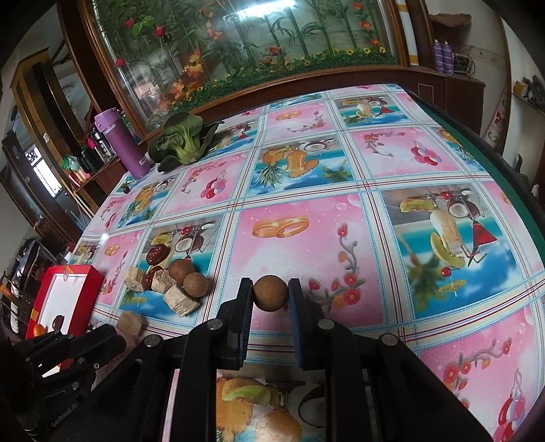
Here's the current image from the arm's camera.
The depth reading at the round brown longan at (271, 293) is 110 mm.
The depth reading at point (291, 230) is 191 mm.
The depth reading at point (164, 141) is 340 mm.
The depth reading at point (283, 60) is 911 mm.
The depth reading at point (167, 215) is 284 mm.
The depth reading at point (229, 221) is 225 mm.
